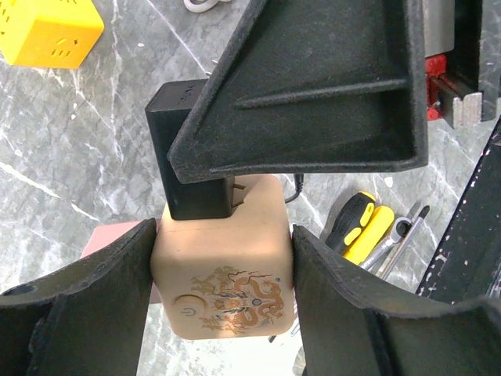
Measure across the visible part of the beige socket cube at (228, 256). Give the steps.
Real span ~ 5.3 cm
Edge pixels: (151, 261), (292, 253)
Apparent span = sqrt((292 - 151)**2 + (261 - 253)**2) = 141 px
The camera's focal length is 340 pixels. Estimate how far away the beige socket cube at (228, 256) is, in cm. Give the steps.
Depth = focal length * real span / apparent span = 340 * 5.3 / 141 = 12.8 cm
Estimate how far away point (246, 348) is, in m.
0.300
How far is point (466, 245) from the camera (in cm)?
32.8
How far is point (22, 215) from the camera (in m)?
0.296
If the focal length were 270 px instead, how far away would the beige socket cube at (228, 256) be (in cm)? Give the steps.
Depth = focal length * real span / apparent span = 270 * 5.3 / 141 = 10.1 cm
